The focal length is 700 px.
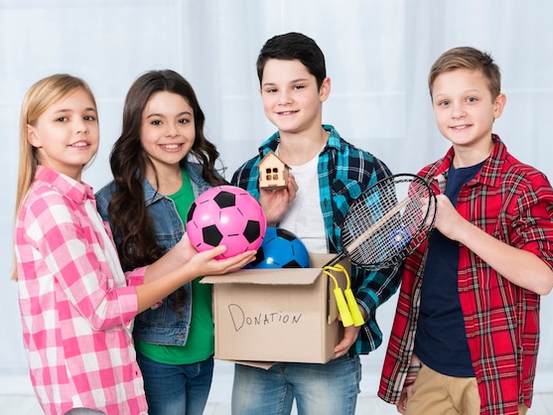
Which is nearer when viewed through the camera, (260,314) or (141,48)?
(260,314)

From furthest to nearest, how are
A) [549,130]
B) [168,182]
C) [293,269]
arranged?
1. [549,130]
2. [168,182]
3. [293,269]

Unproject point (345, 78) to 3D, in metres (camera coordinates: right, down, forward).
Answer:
(0.33, -0.62, 3.36)

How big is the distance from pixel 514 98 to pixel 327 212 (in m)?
1.83

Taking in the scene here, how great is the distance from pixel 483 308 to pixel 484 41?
1.97m

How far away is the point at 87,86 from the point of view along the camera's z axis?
1.80 m

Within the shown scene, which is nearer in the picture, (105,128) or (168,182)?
(168,182)

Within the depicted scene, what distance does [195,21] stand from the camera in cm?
339

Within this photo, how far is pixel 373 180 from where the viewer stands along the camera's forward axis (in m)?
1.94

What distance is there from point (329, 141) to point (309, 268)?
1.42ft

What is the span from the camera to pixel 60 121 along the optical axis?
1.72m

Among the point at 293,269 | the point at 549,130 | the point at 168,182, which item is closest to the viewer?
the point at 293,269

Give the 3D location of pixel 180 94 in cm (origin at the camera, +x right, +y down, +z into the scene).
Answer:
(-27, -31, 196)

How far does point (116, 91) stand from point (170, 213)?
1.74 metres

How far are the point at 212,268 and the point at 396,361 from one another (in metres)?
0.59

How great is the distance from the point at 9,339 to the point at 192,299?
219cm

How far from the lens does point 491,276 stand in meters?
1.69

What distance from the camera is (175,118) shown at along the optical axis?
194 centimetres

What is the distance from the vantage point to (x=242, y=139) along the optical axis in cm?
345

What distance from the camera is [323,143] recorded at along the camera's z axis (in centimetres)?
200

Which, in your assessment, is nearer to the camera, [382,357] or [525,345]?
[525,345]

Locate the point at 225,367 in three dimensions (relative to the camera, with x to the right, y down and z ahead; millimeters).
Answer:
(-259, 819, 3596)

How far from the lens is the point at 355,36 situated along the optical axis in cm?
332
